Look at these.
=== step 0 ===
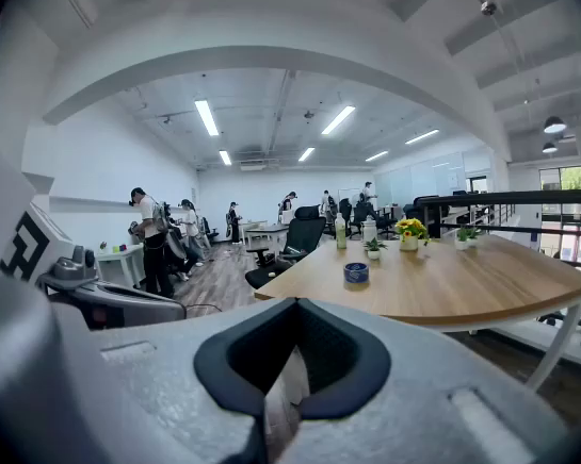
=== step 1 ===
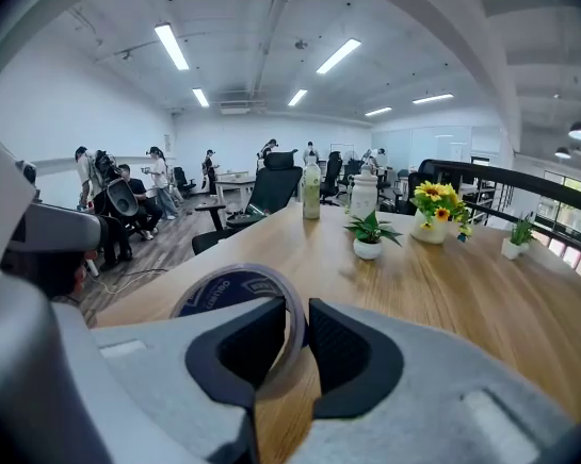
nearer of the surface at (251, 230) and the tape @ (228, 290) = tape @ (228, 290)
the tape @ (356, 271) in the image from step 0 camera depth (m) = 0.52
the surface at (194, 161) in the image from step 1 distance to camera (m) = 4.64
